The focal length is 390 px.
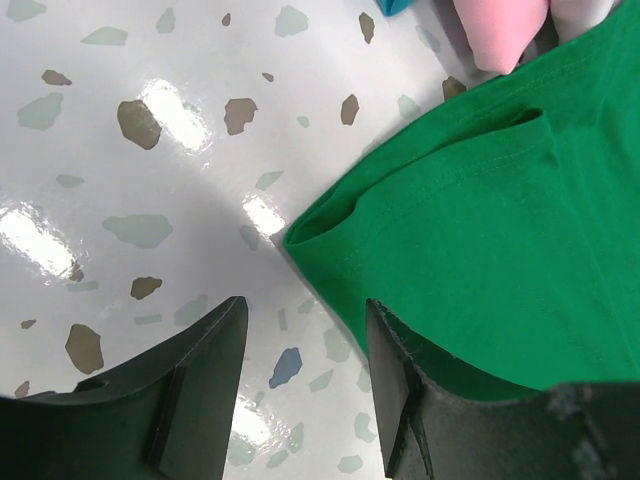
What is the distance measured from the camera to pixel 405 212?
7.56 inches

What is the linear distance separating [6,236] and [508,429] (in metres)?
0.169

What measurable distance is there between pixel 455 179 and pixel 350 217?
0.062m

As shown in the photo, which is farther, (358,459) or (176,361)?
(358,459)

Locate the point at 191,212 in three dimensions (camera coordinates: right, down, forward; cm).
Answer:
(-5.6, -1.3, 16.1)

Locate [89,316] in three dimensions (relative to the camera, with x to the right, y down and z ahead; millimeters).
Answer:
(-94, 29, 153)

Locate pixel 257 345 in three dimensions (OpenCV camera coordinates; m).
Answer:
(-0.032, 0.047, 0.178)

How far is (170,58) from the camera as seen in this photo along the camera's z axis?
150 millimetres

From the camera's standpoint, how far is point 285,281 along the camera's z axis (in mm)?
179

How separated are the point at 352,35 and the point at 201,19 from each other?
65 millimetres

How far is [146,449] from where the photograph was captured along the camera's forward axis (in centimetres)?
6.3

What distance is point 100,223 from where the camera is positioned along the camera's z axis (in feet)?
0.492

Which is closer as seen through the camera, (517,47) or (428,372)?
(428,372)

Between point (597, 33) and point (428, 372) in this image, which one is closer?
point (428, 372)

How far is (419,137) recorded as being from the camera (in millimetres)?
187

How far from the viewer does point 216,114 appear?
0.159 m

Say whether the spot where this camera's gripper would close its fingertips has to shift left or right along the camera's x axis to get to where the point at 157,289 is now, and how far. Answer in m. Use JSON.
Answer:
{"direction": "left", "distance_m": 0.062}

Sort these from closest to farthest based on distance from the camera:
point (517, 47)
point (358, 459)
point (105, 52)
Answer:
point (105, 52) < point (517, 47) < point (358, 459)

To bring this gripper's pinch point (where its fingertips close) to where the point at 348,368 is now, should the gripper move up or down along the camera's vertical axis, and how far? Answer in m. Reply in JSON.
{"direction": "down", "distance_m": 0.039}

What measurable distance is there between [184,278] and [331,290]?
0.066m

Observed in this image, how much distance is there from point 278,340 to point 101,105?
121 mm

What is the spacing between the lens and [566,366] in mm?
246

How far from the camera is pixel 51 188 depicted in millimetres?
143

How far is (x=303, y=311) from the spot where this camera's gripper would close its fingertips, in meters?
0.036

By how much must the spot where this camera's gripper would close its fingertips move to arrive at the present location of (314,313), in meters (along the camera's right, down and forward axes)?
(0.002, 0.009, 0.037)

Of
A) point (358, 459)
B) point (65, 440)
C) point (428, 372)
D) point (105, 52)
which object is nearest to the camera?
point (65, 440)

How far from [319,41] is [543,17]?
0.102 m
